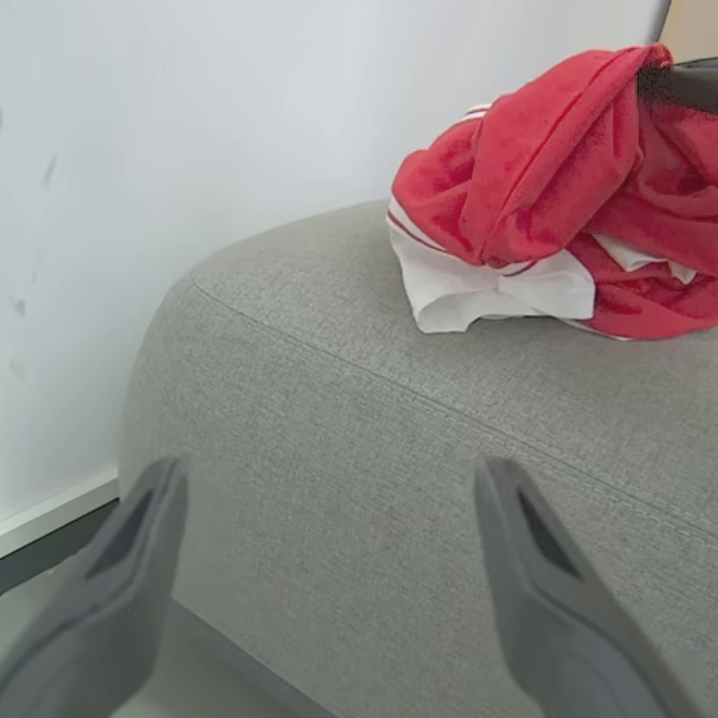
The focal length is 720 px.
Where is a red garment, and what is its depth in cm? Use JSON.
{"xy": [579, 166], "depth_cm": 33.2}
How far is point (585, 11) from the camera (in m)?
1.053
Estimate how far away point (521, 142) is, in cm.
33.2
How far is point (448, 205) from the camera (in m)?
0.356
